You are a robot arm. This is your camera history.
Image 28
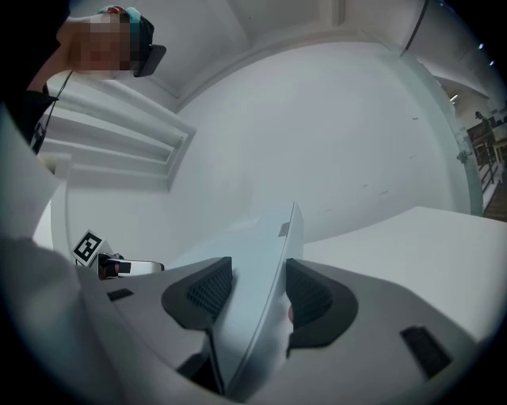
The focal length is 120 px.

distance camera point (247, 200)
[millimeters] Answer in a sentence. The z-distance from the camera to point (247, 200) is 801 mm.
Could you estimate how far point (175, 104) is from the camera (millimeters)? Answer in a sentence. Point (175, 104) lies at roughly 1220 mm from the camera.
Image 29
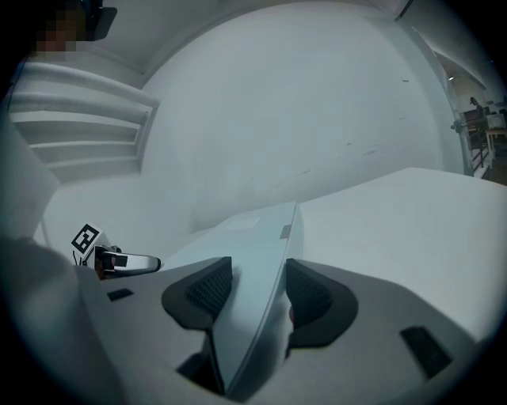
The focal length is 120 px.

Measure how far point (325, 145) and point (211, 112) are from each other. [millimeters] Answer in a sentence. Taking depth into account, point (325, 145) and point (211, 112) are 668 mm apart.
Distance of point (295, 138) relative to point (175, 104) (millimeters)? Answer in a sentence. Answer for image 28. From point (175, 104) to point (295, 138) it is 1748 mm.
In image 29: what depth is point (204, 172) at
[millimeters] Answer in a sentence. The distance between the lens and point (204, 172) is 721 mm.
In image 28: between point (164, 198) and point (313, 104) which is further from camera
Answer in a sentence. Out of point (164, 198) and point (313, 104), the one further from the camera is point (164, 198).
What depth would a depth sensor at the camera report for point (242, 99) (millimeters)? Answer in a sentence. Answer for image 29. The estimated depth of point (242, 99) from the camera is 551 mm.
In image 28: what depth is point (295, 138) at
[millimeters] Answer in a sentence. The camera's distance to point (295, 138) comes out to 678 mm.
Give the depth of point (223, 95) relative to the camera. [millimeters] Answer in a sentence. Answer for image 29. Along the camera's viewing axis, point (223, 95) is 562 mm out.
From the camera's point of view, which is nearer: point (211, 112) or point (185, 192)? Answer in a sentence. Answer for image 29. Point (211, 112) and point (185, 192) differ in depth, and the closer of them is point (211, 112).
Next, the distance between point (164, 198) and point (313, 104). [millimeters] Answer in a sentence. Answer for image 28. In the real scene, point (164, 198) and point (313, 104) are separated by 1489 mm, point to point.
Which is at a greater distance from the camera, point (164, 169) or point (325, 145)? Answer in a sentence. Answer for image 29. Checking point (164, 169) against point (325, 145), the farther from the camera turns out to be point (164, 169).
